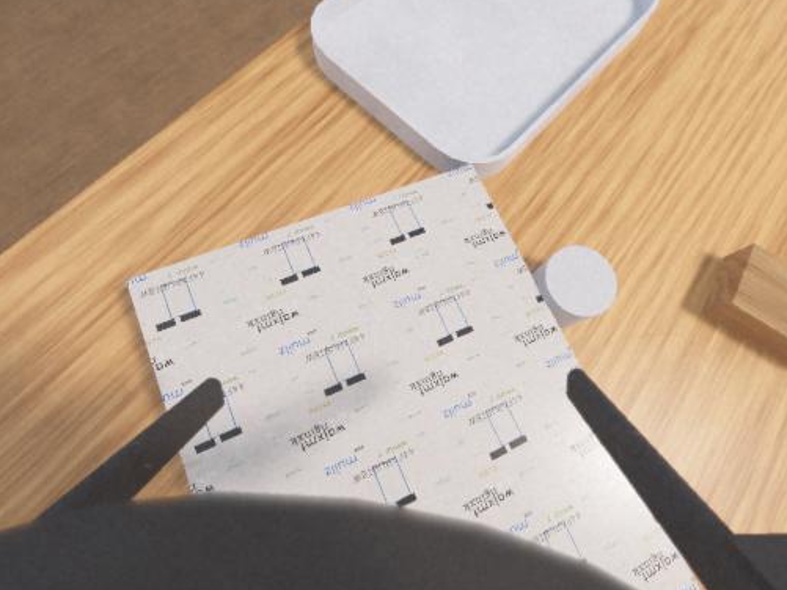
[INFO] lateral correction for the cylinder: Right: 8.0 centimeters.
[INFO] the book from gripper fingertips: 6.4 centimeters.
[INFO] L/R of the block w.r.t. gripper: Right.
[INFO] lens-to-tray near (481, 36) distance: 25.5 centimeters.
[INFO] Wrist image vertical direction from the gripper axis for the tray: Up.
